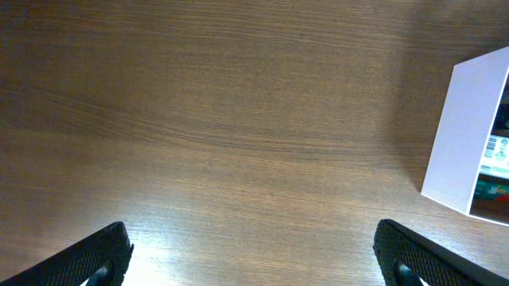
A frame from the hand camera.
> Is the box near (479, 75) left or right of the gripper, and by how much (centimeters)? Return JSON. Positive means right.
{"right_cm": 27}
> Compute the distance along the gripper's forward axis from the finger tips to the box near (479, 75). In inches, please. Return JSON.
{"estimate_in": 9}
